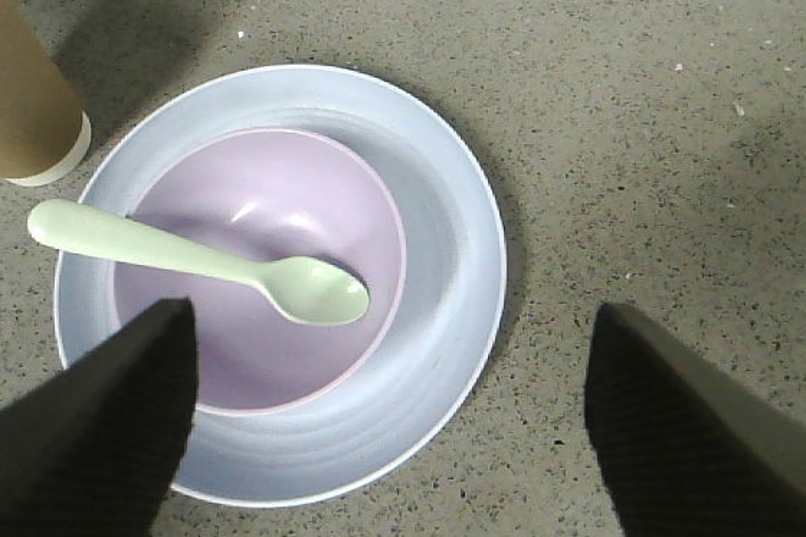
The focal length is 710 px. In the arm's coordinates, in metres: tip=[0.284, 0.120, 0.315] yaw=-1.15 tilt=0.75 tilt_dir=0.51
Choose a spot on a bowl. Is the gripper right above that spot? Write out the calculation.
Bowl: pixel (262, 193)
Spot straight below the gripper: (426, 419)
Error right in the picture ≈ -0.087 m
Error up in the picture ≈ 0.111 m
Picture right, in the arm's axes = (cos(yaw), sin(yaw)) = (cos(-1.15), sin(-1.15)) = (0.408, -0.913)
Picture up, in the arm's axes = (-sin(yaw), cos(yaw)) = (0.913, 0.408)
Move = error right × picture right + error up × picture up = -0.087 × (0.408, -0.913) + 0.111 × (0.913, 0.408) = (0.066, 0.125) m
Target = tip + move = (0.284, 0.120) + (0.066, 0.125) = (0.350, 0.245) m
Length of the move = √(0.066² + 0.125²) = 0.141 m
Lined up (within 0.02 m)? 0.141 ≥ 0.02, so no
